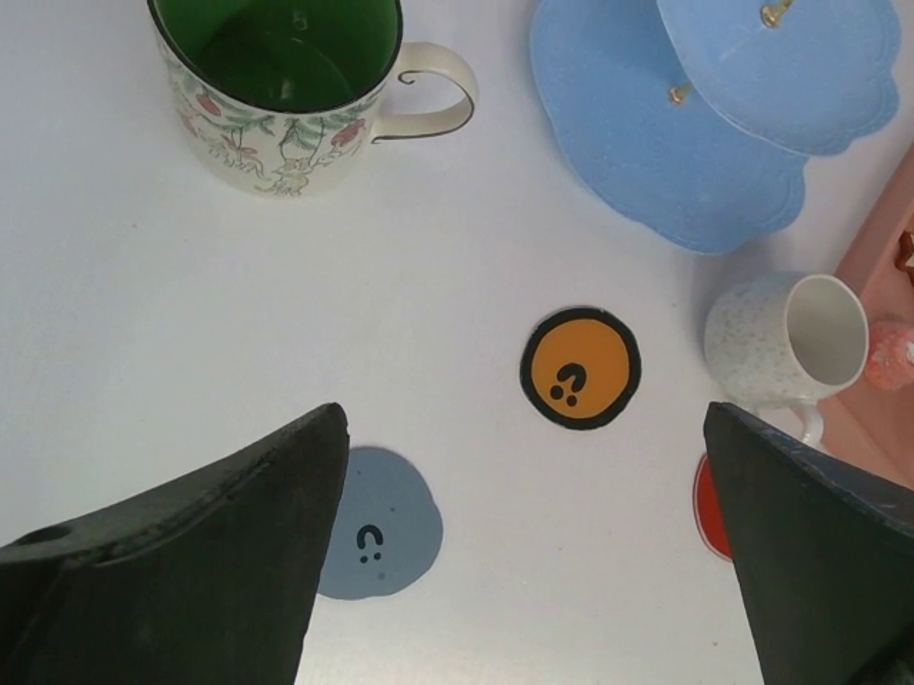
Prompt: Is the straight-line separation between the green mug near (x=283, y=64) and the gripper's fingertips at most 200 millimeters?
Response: no

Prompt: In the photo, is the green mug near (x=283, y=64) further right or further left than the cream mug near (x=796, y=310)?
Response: left

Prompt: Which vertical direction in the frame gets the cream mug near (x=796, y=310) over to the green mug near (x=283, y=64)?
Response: up

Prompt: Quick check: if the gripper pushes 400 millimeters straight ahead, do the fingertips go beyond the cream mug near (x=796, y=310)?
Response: yes

